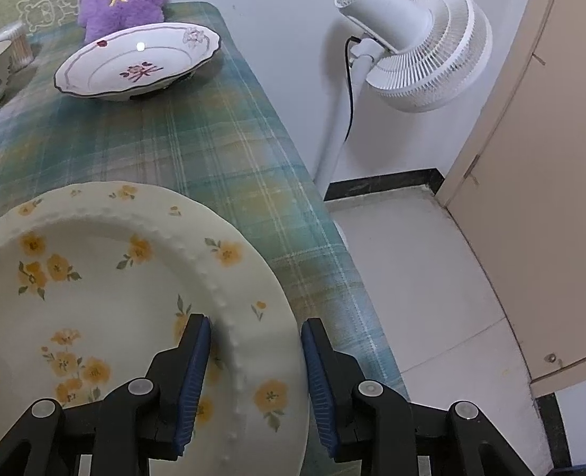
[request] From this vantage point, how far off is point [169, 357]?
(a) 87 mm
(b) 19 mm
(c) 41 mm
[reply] (a) 87 mm
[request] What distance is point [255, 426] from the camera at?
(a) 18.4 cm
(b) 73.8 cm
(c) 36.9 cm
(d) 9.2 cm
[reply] (d) 9.2 cm
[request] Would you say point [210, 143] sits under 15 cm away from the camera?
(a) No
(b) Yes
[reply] (a) No
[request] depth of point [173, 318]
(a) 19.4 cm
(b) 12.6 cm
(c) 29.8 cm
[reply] (b) 12.6 cm
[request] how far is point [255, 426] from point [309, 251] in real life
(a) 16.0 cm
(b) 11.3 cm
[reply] (b) 11.3 cm
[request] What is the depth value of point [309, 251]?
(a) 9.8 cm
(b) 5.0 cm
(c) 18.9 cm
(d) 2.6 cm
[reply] (c) 18.9 cm
